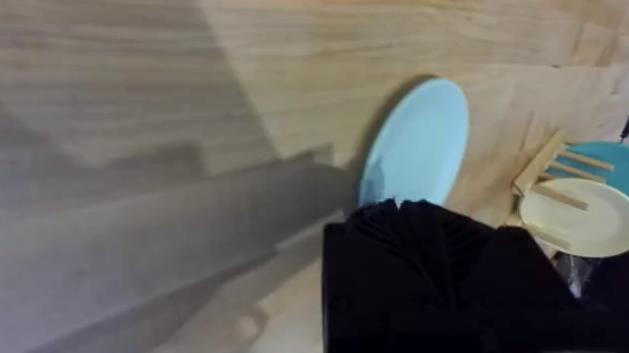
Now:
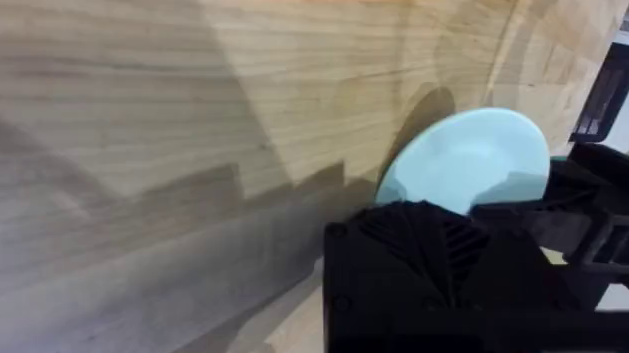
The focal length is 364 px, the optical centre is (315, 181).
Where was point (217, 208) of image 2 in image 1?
[188, 169]
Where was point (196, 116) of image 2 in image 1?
[157, 84]
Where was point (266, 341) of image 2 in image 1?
[257, 305]
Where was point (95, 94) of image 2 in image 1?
[62, 62]
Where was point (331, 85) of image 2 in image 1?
[297, 60]
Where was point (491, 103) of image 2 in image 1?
[502, 84]
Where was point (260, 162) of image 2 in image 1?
[228, 129]
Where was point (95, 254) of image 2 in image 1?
[75, 199]
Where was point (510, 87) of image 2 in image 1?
[525, 67]
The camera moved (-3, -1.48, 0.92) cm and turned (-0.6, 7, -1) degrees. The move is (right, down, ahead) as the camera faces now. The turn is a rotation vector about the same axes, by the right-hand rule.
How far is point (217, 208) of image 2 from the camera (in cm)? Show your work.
Same point in image 1: (188, 169)
Lens distortion: small
Without the rotation = (188, 169) rotated by (0.6, -7, 1) degrees = (136, 162)
Shift in x = 136 − 217 = -81 px
Pixels from centre = 136 − 315 = -179 px
Depth = (focal length × move right − pixels from centre × move ahead) ÷ shift = (364 × (-3) − (-179) × 0.92) ÷ (-81) = (-1092 − (-164.68)) ÷ (-81) = -927.32 ÷ (-81) = 11.4 cm
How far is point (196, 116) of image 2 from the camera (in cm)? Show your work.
Same point in image 1: (157, 84)
Lens distortion: small
Without the rotation = (157, 84) rotated by (0.6, -7, 1) degrees = (102, 70)
Shift in x = 102 − 196 = -94 px
Pixels from centre = 102 − 315 = -213 px
Depth = (focal length × move right − pixels from centre × move ahead) ÷ shift = (364 × (-3) − (-213) × 0.92) ÷ (-94) = (-1092 − (-195.96)) ÷ (-94) = -896.04 ÷ (-94) = 9.5 cm
